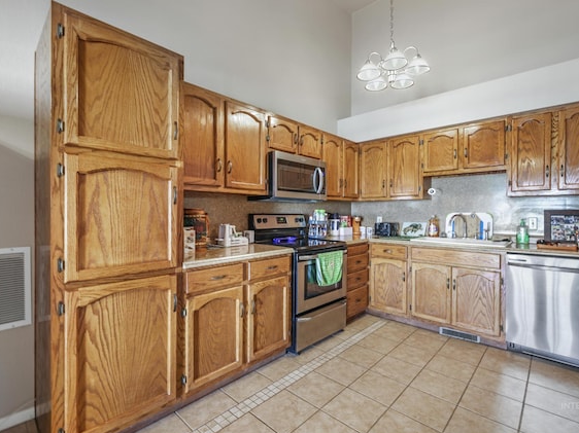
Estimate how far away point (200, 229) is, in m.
2.42
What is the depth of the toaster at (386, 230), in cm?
384.4
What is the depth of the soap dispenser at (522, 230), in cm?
285.4
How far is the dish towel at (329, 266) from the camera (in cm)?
277.3
